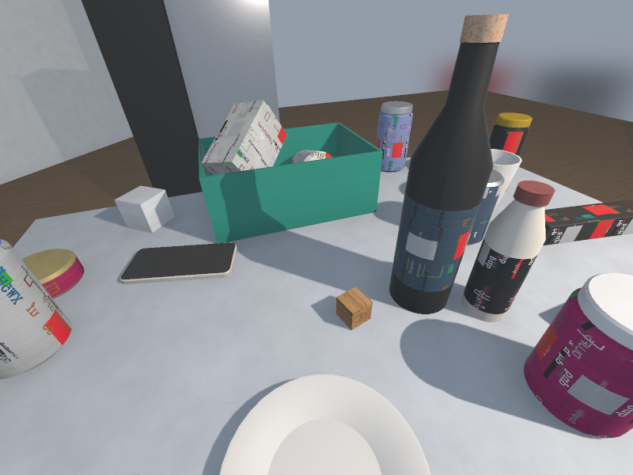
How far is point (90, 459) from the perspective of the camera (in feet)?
0.835

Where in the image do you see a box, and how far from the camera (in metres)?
[246,139], 0.468 metres

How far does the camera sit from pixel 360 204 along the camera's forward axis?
552mm

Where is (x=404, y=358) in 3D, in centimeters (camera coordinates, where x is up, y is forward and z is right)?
(-13.2, 32.4, 9.7)

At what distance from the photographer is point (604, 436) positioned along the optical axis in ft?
0.823

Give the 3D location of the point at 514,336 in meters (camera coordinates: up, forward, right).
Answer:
(-0.115, 0.342, 0.229)

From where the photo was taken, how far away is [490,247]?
0.317m

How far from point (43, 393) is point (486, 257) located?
1.594ft

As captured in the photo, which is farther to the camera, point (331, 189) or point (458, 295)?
point (331, 189)

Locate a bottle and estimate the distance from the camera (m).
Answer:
(507, 252), 0.302 m

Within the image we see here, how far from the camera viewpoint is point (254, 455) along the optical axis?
0.803ft

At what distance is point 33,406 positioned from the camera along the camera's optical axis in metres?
0.292

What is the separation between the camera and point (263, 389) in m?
0.300

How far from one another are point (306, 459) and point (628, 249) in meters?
0.567

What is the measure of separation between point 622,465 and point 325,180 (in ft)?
1.473

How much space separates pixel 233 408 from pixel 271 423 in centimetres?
4.5

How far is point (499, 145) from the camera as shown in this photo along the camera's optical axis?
0.562 metres

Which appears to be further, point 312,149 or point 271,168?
point 312,149

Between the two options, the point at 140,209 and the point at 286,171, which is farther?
the point at 140,209

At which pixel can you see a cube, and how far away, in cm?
(145, 208), 51.1 cm
